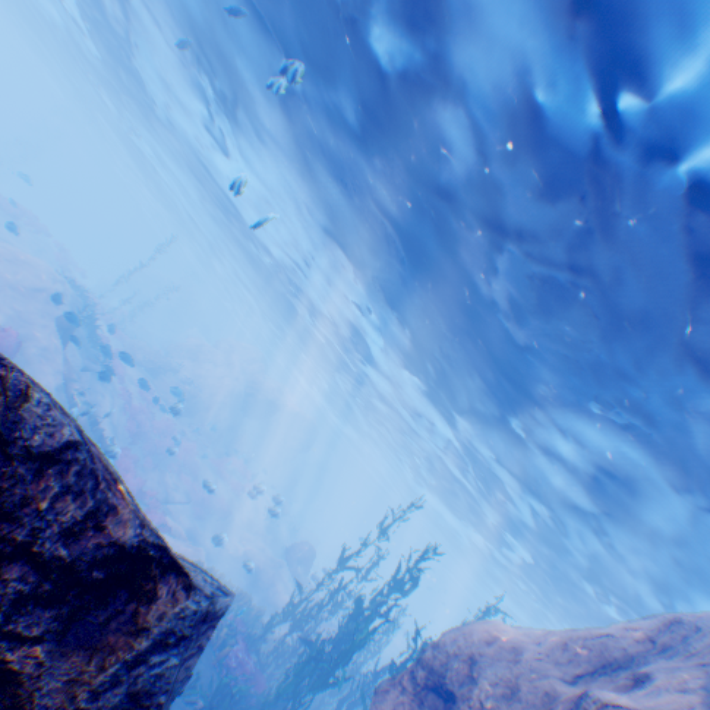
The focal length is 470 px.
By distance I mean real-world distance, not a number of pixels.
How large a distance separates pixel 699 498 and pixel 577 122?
8925mm

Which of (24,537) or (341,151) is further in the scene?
(341,151)

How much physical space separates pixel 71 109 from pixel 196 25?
200 feet

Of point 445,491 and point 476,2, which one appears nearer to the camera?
point 476,2

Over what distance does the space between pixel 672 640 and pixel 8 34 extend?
8832 centimetres

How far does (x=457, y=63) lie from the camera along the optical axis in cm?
819

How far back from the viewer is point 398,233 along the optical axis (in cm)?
1375

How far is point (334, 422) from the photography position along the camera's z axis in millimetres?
61939

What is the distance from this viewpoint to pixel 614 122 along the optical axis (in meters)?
6.77

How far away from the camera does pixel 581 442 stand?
13.4m

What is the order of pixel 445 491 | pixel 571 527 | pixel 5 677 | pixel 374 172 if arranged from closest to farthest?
1. pixel 5 677
2. pixel 374 172
3. pixel 571 527
4. pixel 445 491

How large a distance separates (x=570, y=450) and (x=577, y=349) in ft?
15.9

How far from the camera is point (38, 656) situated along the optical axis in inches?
91.2

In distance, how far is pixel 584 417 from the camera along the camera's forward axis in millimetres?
12445

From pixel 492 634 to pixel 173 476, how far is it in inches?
781

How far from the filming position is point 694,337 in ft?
26.5

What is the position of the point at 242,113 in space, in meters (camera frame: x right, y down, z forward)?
(-4.08, -8.67, 16.99)

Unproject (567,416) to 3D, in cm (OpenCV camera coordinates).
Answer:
(583, 171, 1310)

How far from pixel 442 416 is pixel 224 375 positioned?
2161 cm

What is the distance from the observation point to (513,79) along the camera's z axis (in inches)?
298

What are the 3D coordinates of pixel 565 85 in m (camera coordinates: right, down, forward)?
(3.01, -3.85, 6.96)

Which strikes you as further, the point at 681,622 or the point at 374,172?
the point at 374,172

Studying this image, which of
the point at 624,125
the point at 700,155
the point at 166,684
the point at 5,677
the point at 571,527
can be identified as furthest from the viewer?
the point at 571,527
